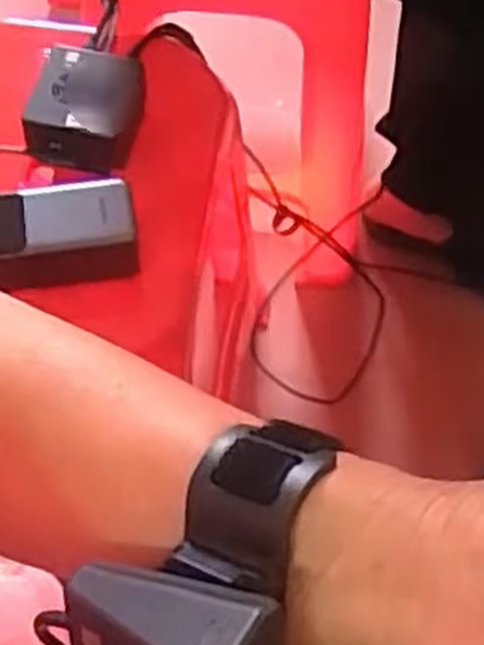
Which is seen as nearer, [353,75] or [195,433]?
[195,433]

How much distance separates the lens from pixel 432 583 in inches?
10.44

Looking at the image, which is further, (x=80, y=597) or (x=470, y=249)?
(x=470, y=249)

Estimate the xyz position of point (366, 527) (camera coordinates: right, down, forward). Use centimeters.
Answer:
(3.4, 5.7, 27.9)

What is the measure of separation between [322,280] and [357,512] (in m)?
0.918

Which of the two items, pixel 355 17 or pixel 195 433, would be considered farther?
pixel 355 17

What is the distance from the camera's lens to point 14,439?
1.061ft

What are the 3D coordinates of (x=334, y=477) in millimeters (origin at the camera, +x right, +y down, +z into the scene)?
(26, 45, 290)

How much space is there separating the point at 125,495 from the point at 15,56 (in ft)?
1.745

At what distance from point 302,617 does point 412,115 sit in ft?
2.686

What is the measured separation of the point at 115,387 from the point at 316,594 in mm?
94

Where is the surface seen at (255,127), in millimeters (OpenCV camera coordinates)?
(18, -281, 1395)

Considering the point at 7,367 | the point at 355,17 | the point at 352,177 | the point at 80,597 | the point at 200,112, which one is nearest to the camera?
the point at 80,597

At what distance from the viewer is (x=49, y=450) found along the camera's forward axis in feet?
1.045

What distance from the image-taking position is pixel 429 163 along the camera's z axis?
42.62 inches

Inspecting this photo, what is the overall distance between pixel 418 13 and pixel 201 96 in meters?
0.234

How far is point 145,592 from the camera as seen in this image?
0.914 feet

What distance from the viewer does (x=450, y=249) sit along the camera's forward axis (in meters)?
1.180

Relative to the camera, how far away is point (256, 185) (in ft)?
3.521

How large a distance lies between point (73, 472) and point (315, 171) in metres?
0.778

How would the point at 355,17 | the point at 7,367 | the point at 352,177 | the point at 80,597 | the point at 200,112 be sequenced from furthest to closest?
the point at 352,177
the point at 355,17
the point at 200,112
the point at 7,367
the point at 80,597

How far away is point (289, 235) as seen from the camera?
3.671ft

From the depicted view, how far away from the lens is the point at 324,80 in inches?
37.67
